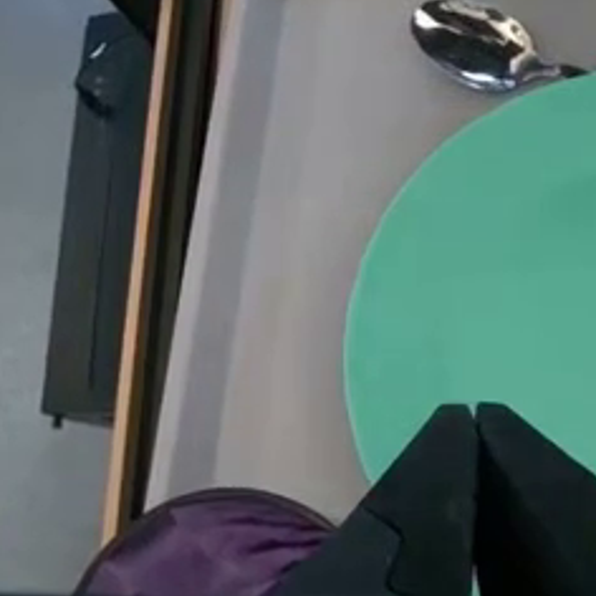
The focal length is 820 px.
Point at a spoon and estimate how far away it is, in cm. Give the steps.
Position in the image: (473, 39)
Endpoints: (415, 11), (539, 79)
Apparent span = sqrt((539 - 415)^2 + (79 - 11)^2) = 141 px
Real span ≈ 7.1 cm
Depth = focal length * real span / apparent span = 820 * 7.1 / 141 = 41.3 cm
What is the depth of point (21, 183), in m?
1.511
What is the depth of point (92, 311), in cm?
81.2
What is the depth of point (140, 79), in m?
0.881
